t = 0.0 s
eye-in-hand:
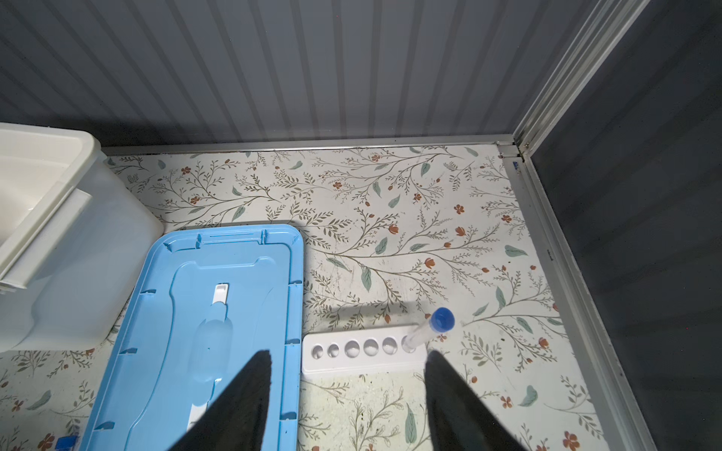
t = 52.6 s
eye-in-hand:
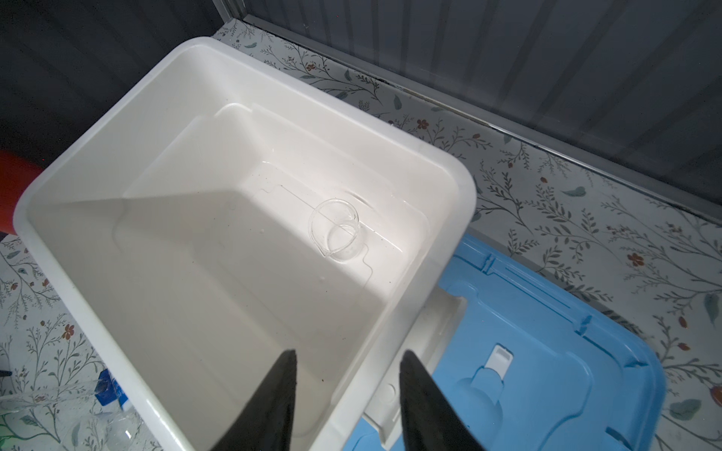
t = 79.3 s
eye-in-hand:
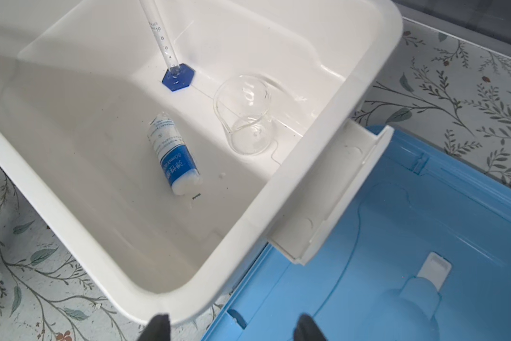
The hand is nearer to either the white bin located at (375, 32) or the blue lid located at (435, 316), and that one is the white bin.
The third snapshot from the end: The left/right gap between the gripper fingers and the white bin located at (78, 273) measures 12.5 in to the left.
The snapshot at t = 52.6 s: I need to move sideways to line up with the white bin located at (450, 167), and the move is 2.8 in to the right.
